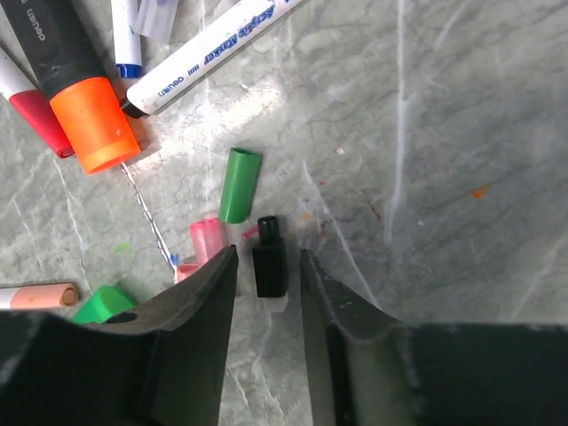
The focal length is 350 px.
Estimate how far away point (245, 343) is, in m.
0.17
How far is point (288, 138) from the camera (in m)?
0.14
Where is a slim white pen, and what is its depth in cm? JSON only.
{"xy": [245, 21], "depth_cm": 12.6}
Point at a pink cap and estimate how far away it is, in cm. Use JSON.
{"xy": [208, 231], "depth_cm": 14.9}
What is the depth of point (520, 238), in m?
0.14
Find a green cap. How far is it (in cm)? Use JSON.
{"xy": [243, 166], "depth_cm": 13.9}
